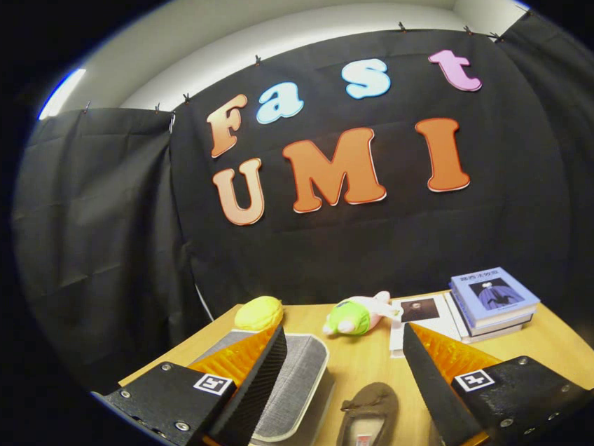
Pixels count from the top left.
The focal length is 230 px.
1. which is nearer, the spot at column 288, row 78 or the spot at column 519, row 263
The spot at column 519, row 263 is closest.
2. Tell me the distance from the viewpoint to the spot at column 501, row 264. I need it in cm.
Estimated at 59.0 centimetres.
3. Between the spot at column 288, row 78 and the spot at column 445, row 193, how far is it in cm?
roughly 88.1 centimetres
